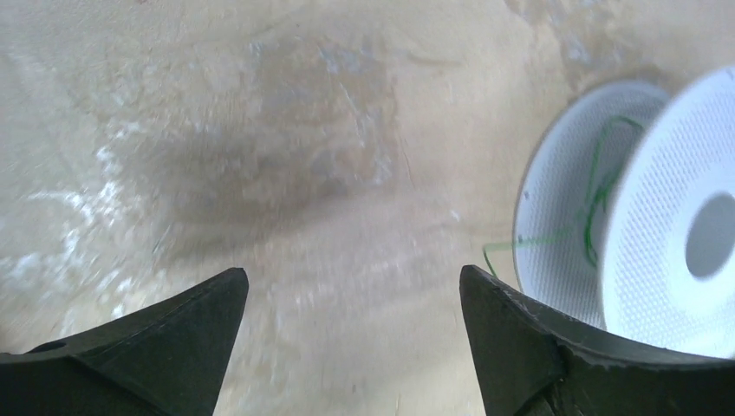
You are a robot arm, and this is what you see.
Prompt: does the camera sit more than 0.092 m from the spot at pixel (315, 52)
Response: yep

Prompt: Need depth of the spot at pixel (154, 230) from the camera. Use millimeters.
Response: approximately 168 mm

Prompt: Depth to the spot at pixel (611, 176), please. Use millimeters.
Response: approximately 279 mm

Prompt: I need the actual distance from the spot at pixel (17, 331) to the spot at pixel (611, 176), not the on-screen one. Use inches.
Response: approximately 14.2 in

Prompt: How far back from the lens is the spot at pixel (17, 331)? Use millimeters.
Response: approximately 155 mm

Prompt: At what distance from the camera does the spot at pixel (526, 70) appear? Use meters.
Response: approximately 0.233 m

